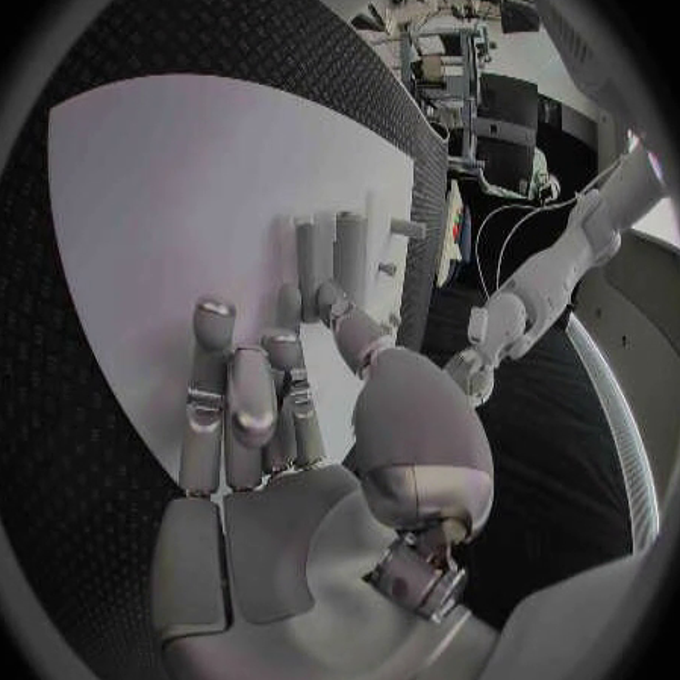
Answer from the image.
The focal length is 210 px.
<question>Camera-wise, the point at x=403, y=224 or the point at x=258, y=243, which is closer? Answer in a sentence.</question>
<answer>In this photo, of the point at x=403, y=224 and the point at x=258, y=243, the one closer to the camera is the point at x=258, y=243.</answer>
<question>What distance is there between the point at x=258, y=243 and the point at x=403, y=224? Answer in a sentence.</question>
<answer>A straight line from the point at x=258, y=243 to the point at x=403, y=224 would be 7.2 inches long.</answer>
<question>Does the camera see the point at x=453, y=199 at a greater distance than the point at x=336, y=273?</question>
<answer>yes</answer>
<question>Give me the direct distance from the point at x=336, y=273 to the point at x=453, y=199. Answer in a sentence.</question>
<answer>The point at x=453, y=199 lies at a distance from the point at x=336, y=273 of about 55.1 inches.</answer>
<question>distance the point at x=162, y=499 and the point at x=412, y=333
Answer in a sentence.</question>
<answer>A string stretched from the point at x=162, y=499 to the point at x=412, y=333 would measure 22.9 inches.</answer>
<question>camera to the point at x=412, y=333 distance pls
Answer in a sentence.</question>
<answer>The picture puts the point at x=412, y=333 at a depth of 22.0 inches.</answer>
